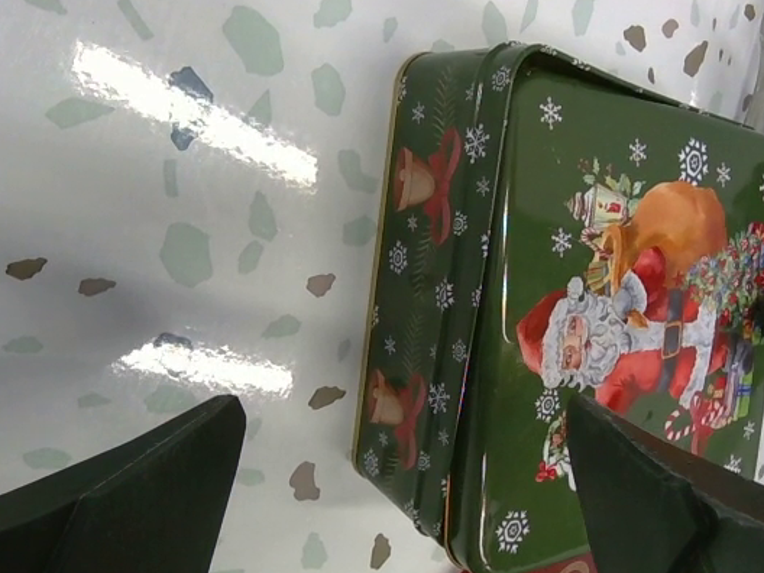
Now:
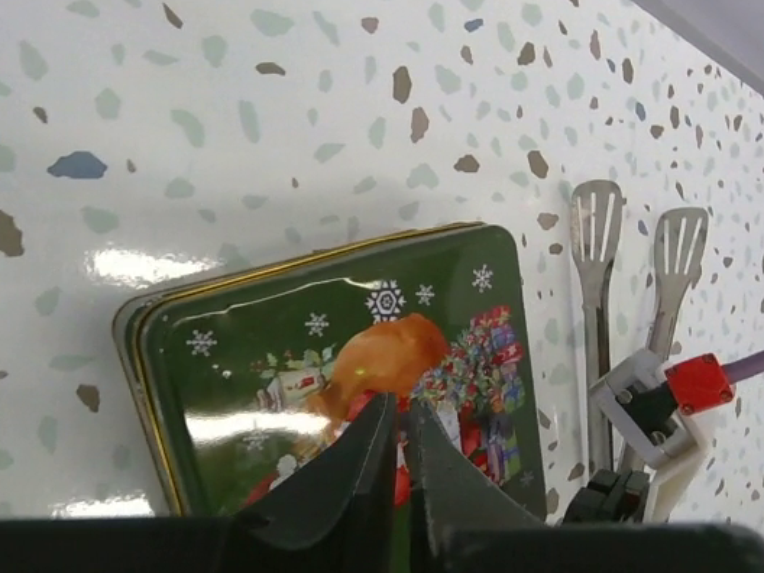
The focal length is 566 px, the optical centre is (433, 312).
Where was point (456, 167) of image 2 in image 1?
out of view
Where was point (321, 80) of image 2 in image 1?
out of view
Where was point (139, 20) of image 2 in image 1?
out of view
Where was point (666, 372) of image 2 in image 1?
moved
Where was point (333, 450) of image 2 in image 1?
on the gripper
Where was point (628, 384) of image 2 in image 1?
moved
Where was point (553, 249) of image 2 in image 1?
[747, 11]
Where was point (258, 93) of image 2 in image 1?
out of view
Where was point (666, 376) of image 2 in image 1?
moved
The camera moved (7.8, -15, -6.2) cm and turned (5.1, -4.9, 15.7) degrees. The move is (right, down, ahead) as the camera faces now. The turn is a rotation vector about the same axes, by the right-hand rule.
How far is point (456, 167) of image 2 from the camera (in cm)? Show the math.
Same point in image 1: out of view, so can't triangulate
Depth by eye: about 33.5 cm
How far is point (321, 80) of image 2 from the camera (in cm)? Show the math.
Same point in image 1: out of view, so can't triangulate
Depth by eye: about 28.2 cm
